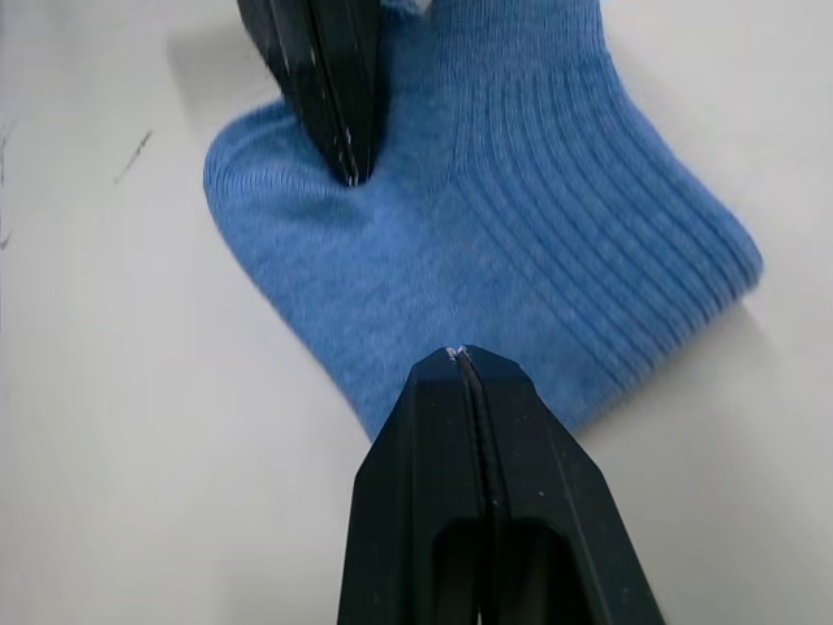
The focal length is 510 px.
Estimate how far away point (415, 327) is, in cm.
10.9
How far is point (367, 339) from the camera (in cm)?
11.0
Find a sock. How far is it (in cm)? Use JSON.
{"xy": [527, 224], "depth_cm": 11.0}
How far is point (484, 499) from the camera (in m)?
0.061
